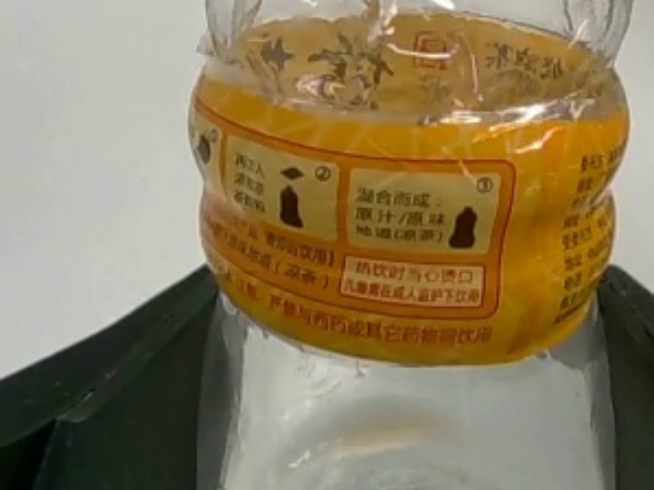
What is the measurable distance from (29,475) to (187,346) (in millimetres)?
43

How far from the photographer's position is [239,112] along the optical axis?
0.098 meters

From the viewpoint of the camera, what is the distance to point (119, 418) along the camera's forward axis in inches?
3.88

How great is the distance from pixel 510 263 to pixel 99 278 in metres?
0.480

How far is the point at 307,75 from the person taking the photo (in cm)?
9.7

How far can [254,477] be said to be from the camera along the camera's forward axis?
127mm

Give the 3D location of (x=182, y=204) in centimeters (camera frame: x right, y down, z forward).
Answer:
(-9.4, -2.8, 58.5)

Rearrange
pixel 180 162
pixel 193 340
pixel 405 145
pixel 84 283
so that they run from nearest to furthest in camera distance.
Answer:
1. pixel 405 145
2. pixel 193 340
3. pixel 84 283
4. pixel 180 162

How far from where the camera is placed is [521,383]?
0.111 meters

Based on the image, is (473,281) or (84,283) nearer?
(473,281)

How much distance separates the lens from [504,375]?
109 millimetres

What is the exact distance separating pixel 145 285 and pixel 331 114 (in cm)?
47.7

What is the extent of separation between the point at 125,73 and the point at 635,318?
55.6cm

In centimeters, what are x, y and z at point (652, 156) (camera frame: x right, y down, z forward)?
(28.1, -7.6, 70.7)

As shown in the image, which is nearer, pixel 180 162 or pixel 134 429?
pixel 134 429

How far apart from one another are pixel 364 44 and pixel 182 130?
1.727ft

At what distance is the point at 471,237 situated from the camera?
95 mm

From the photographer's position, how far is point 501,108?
3.71 inches

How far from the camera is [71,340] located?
53.2 cm

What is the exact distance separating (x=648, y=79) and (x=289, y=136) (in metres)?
0.732

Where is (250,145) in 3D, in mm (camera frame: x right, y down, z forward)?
(-8, -11, 97)

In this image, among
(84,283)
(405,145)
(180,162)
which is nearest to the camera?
(405,145)
